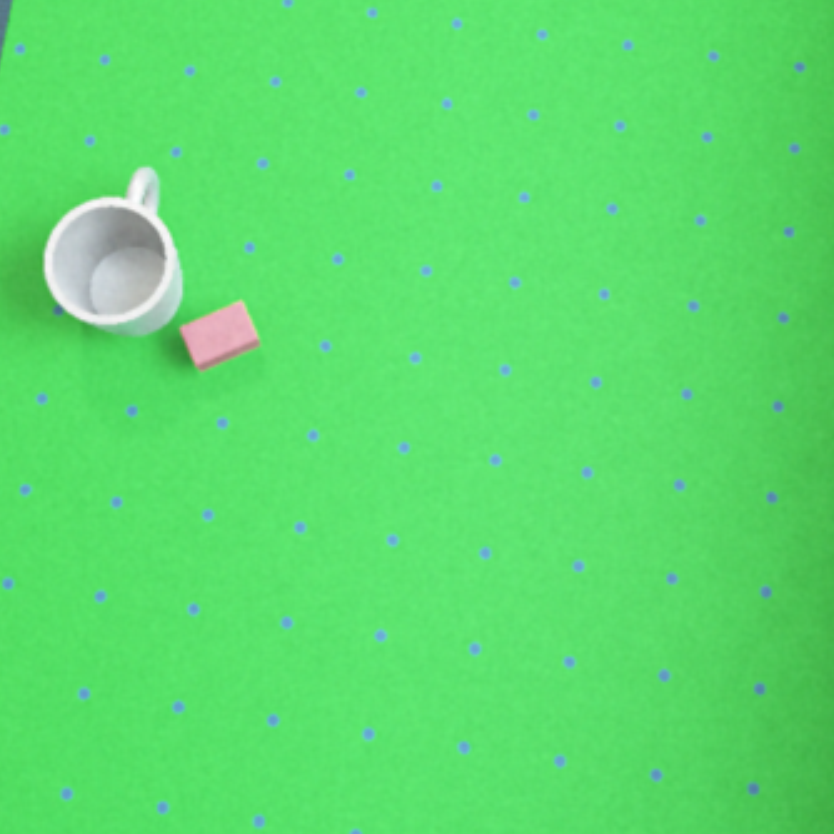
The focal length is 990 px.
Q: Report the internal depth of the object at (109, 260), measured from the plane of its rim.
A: 3 in.
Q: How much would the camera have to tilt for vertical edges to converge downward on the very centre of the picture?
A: 8°.
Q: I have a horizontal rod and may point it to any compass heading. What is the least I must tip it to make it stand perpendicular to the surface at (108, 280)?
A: 89°.
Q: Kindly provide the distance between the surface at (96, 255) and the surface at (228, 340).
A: 4 in.
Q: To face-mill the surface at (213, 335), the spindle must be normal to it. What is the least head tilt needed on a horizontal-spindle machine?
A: 90°.
